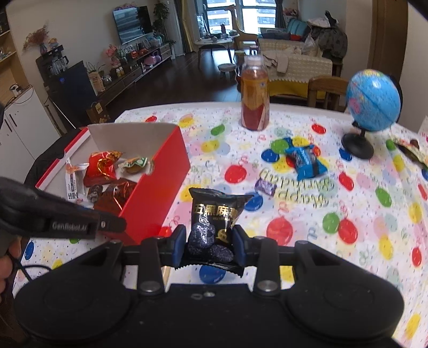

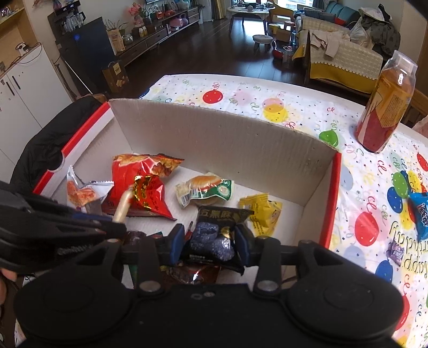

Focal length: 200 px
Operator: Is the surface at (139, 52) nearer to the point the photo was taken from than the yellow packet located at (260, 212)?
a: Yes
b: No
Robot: b
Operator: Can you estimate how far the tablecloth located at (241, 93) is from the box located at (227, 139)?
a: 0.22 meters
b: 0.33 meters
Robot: a
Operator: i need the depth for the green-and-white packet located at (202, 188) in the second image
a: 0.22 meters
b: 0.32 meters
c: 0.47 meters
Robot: a
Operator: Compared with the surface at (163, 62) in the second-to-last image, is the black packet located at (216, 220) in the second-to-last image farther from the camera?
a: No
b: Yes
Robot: a
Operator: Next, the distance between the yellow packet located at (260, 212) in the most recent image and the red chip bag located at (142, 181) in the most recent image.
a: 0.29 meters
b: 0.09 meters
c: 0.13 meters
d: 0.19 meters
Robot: c
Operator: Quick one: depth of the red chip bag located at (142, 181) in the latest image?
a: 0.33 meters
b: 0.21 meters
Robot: b
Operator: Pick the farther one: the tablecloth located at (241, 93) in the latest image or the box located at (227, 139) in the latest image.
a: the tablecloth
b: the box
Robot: a
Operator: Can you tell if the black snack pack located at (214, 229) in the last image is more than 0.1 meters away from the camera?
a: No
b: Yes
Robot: b
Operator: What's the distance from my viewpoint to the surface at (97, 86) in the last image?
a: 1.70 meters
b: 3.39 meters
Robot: a
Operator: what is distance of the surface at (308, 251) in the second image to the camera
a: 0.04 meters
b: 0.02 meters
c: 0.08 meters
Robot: c
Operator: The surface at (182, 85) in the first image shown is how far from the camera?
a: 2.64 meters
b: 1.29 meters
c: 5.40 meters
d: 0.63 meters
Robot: a
